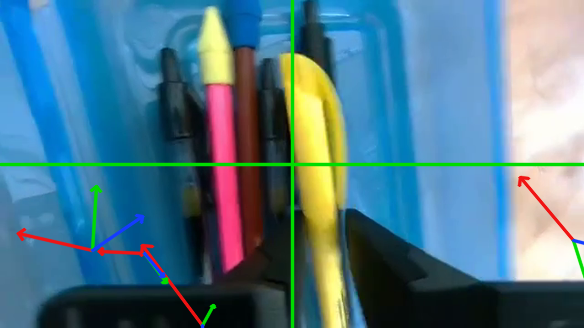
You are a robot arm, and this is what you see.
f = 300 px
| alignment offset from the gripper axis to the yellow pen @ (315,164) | left by 3mm and up by 24mm |
